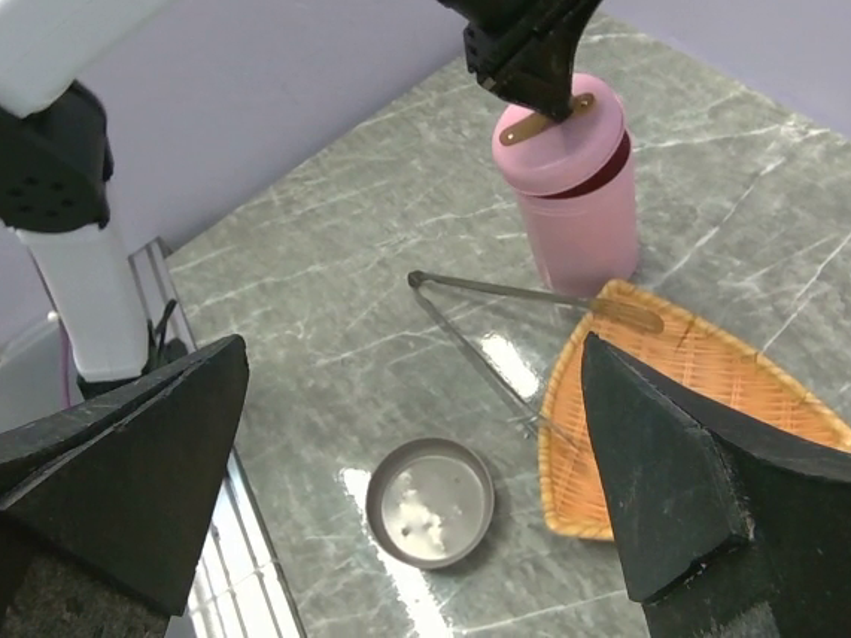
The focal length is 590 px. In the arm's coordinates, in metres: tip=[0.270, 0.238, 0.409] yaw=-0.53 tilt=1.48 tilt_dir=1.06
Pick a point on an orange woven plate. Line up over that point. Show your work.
Orange woven plate: at (696, 354)
Where the gripper would land: (579, 574)
Offset right in the picture ≈ 0.125 m
Offset up in the picture ≈ 0.165 m
Picture right, in the arm's axes = (cos(yaw), sin(yaw)) = (cos(-0.53), sin(-0.53)) = (0.863, -0.506)
Picture up, in the arm's axes = (-sin(yaw), cos(yaw)) = (0.506, 0.863)
Move = offset right × picture right + offset up × picture up = 0.125 × (0.863, -0.506) + 0.165 × (0.506, 0.863) = (0.191, 0.079) m
Goal = tip + move = (0.270, 0.238) + (0.191, 0.079) = (0.461, 0.317) m
Distance to move = √(0.191² + 0.079²) = 0.207 m
Lined up to begin with (within 0.02 m)? 0.207 ≥ 0.02, so no
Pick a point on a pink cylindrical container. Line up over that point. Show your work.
Pink cylindrical container: at (571, 175)
Where the gripper would land: (579, 574)
Offset right in the picture ≈ 0.048 m
Offset up in the picture ≈ 0.248 m
Picture right, in the arm's axes = (cos(yaw), sin(yaw)) = (cos(-0.53), sin(-0.53)) = (0.863, -0.506)
Picture up, in the arm's axes = (-sin(yaw), cos(yaw)) = (0.506, 0.863)
Move = offset right × picture right + offset up × picture up = 0.048 × (0.863, -0.506) + 0.248 × (0.506, 0.863) = (0.167, 0.190) m
Goal = tip + move = (0.270, 0.238) + (0.167, 0.190) = (0.437, 0.428) m
Distance to move = √(0.167² + 0.190²) = 0.253 m
Lined up to begin with (within 0.02 m)? 0.253 ≥ 0.02, so no
